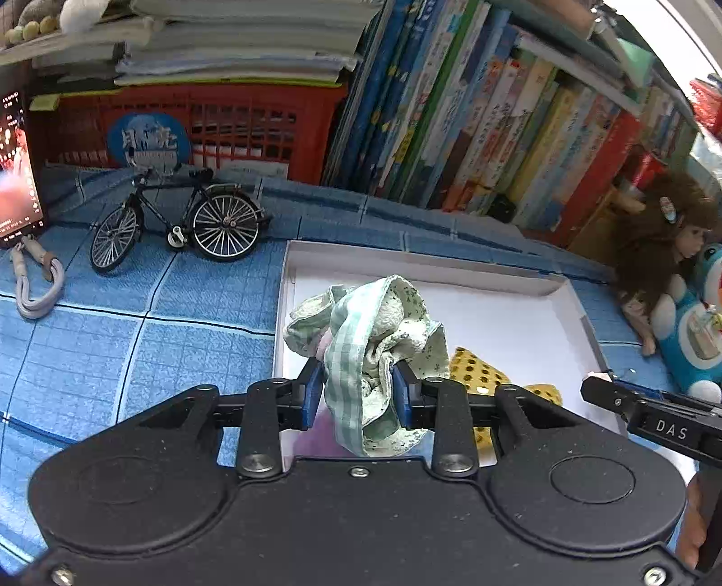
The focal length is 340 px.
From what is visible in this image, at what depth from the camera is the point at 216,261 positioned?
0.279 meters

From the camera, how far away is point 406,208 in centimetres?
36.4

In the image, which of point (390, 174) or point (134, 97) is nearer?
point (134, 97)

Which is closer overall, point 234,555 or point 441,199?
point 234,555

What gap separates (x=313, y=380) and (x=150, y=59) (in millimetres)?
289

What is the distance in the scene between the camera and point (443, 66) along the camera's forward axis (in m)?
0.273

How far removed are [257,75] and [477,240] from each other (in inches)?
11.74

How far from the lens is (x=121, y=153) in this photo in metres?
0.277

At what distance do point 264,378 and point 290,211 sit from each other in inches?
6.85

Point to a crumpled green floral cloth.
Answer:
[370, 343]

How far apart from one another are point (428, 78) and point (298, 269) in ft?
0.719

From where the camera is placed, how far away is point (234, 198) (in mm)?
299

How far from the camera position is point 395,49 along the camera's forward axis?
0.806ft

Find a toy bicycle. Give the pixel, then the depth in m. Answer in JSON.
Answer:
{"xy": [181, 226], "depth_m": 0.268}

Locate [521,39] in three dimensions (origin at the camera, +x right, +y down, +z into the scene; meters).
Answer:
(0.166, -0.251, 0.246)

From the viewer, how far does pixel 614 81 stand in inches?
10.35

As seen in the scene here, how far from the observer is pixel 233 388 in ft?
0.685

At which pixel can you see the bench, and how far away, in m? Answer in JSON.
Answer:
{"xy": [136, 316], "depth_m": 0.218}

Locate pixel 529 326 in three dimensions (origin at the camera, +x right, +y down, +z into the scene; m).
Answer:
(0.174, 0.043, 0.314)

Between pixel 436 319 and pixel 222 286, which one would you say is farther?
pixel 436 319
